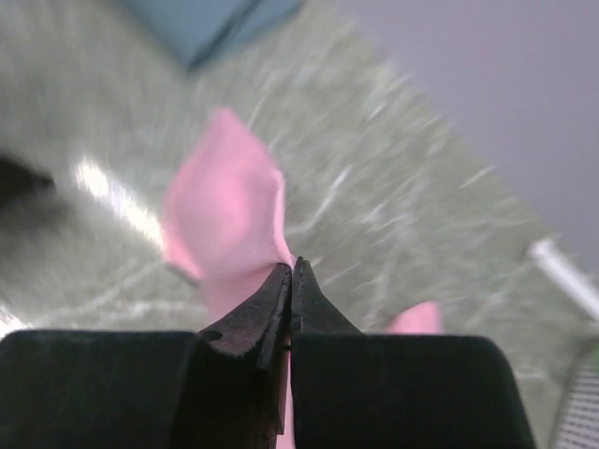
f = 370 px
Along the viewing direction, how far away is the spot at (286, 63)? Answer in a sentence.
=> I'd estimate 454 millimeters.
hey which is further back, the spot at (382, 409) or the spot at (573, 241)
Answer in a sentence.
=> The spot at (573, 241) is further.
Could you work out the distance between the spot at (408, 330) and the spot at (573, 241)? Tell me briefly.
=> Estimated: 323 millimeters.
what is distance of the spot at (21, 205) to the camera
Tell me briefly.
=> Looks like 334 millimeters.
Range to the spot at (408, 330)? Tell me briefly.
=> Estimated at 444 millimeters.
